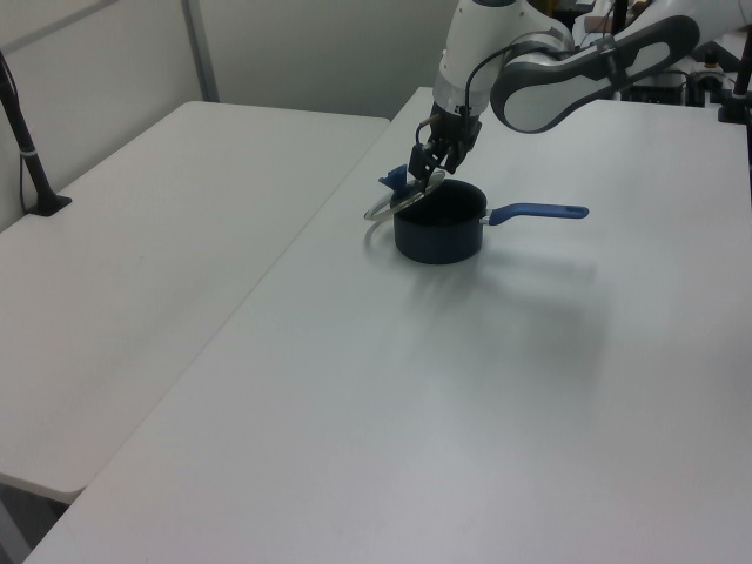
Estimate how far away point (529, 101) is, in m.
0.918
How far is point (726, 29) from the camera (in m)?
0.864
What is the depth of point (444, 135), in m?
1.110
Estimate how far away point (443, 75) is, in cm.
103.9
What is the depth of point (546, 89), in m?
0.908
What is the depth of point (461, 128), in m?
1.093
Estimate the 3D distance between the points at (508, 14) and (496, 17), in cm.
1.6
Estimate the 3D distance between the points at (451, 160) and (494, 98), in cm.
27.9
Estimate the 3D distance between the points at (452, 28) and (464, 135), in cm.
17.6
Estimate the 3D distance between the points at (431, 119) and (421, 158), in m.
0.062
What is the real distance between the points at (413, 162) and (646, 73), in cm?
38.7
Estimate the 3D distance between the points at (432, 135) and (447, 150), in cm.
3.6
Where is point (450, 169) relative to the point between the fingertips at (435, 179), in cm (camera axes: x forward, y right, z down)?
1.1, 2.7, -1.8
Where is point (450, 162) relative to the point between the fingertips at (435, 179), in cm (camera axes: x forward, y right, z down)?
0.2, 2.6, -2.9
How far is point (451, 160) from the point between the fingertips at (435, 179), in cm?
4.2
